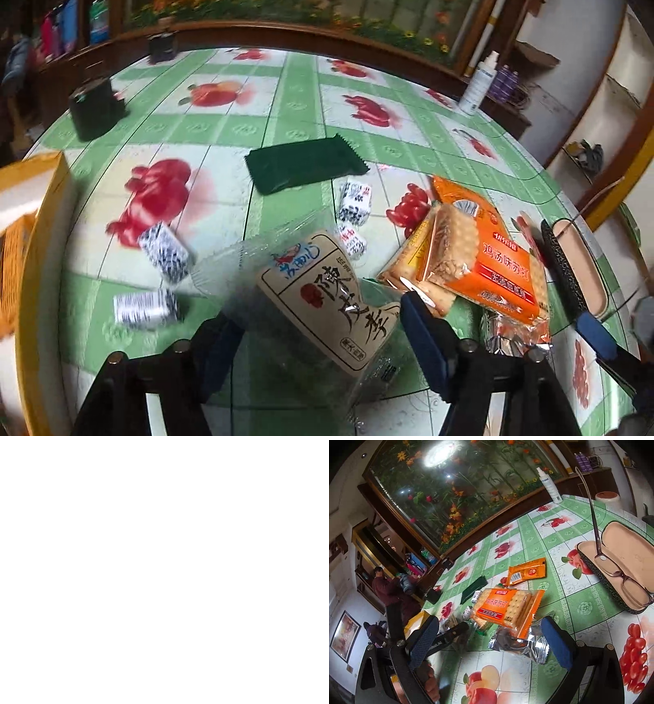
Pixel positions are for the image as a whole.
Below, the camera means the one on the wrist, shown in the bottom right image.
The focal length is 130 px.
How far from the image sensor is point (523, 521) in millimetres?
469

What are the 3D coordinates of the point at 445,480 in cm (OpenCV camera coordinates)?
(-45.6, -104.2, 92.9)

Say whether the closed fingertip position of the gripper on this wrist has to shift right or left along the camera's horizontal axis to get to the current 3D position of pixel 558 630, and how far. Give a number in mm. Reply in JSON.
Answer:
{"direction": "right", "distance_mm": 50}

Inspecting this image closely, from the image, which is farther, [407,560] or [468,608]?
[407,560]

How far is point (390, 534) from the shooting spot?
164.5cm

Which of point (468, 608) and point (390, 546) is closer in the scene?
point (468, 608)

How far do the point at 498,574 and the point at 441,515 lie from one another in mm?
1297

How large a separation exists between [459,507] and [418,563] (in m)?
1.032

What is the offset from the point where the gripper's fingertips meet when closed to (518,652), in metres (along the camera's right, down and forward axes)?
(0.037, 0.056, 0.009)

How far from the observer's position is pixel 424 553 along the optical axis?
4.975 feet

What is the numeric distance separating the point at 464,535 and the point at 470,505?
0.362 meters

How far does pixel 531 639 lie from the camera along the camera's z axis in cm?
13.0

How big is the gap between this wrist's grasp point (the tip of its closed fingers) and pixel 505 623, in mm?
37

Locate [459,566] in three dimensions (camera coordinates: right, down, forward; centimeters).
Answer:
(-14.7, -6.8, 61.3)

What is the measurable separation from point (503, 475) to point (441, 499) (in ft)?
2.332

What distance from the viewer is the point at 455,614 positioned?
33.5 centimetres

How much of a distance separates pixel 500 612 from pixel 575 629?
0.109 metres

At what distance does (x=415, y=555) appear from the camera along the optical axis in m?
1.523

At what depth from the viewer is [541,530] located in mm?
337

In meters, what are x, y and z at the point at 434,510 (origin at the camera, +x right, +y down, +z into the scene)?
(-0.640, -0.814, 1.176)

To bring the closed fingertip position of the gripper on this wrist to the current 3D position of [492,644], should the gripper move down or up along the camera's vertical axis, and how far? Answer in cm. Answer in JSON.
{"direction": "down", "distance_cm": 6.1}

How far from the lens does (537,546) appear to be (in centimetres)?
30.0

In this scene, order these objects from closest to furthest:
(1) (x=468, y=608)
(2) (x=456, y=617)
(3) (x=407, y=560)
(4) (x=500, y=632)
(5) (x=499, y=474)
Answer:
1. (4) (x=500, y=632)
2. (1) (x=468, y=608)
3. (2) (x=456, y=617)
4. (5) (x=499, y=474)
5. (3) (x=407, y=560)

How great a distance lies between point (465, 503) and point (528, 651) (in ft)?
4.508

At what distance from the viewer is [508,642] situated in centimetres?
15.3

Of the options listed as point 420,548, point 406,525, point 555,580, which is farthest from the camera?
point 420,548

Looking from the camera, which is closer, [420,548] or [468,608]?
[468,608]
